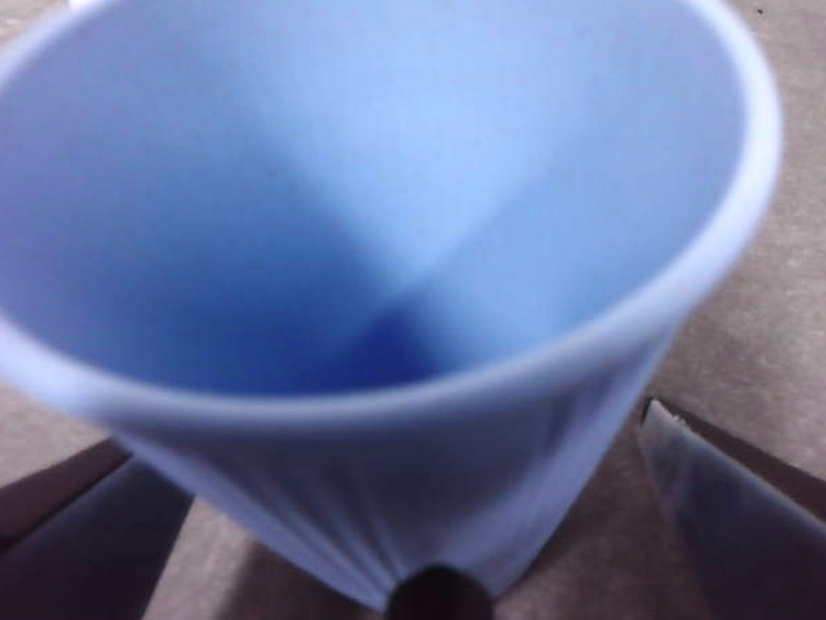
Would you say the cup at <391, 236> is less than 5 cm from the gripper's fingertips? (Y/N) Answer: Y
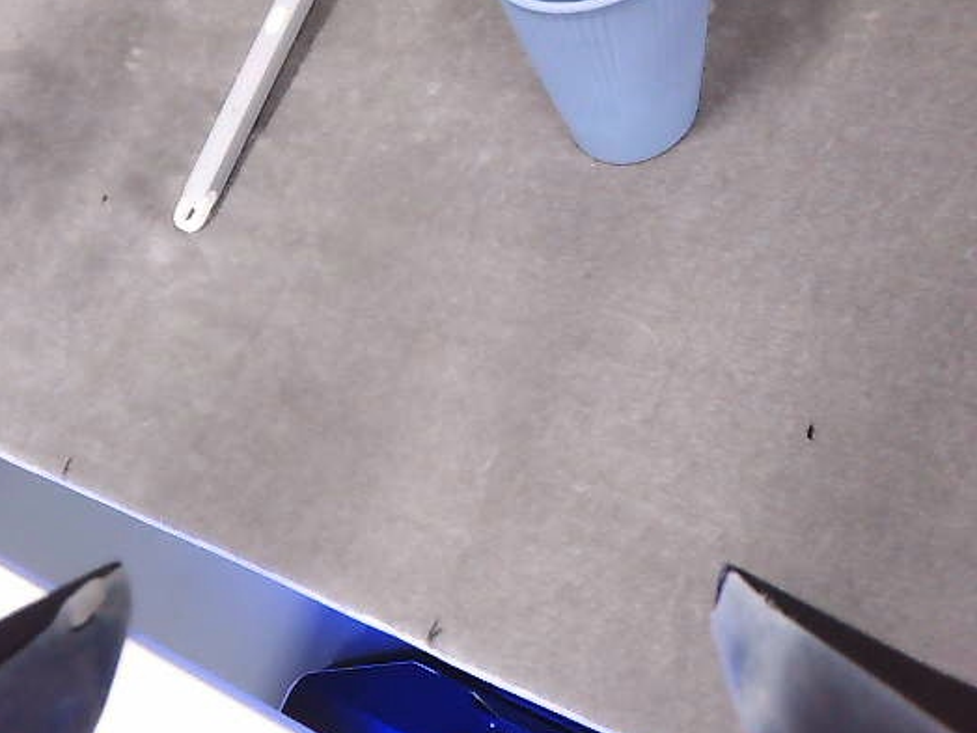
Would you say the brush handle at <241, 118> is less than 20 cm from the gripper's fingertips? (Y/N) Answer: N
